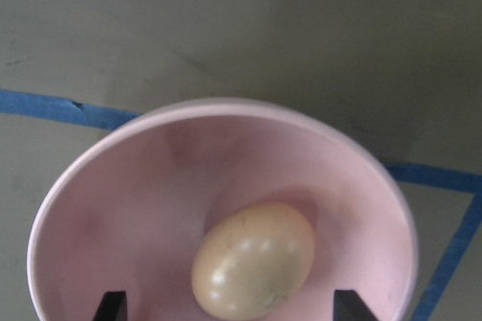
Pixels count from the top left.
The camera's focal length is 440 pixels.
What's the egg's width, in cm? Just the number.
5.7
Depth to the egg, please. In cm, please. Just the number.
17.1
